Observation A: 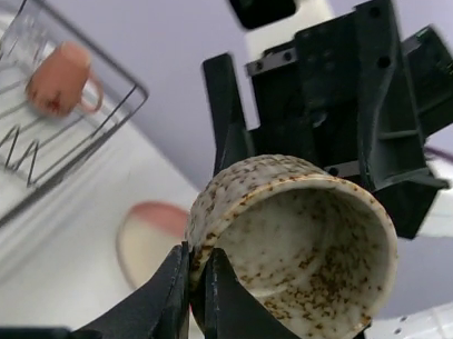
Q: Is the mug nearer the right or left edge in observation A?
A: Left
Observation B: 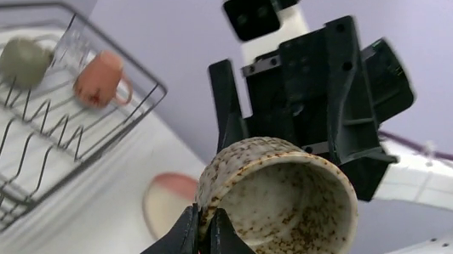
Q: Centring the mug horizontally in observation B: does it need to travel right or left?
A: Right
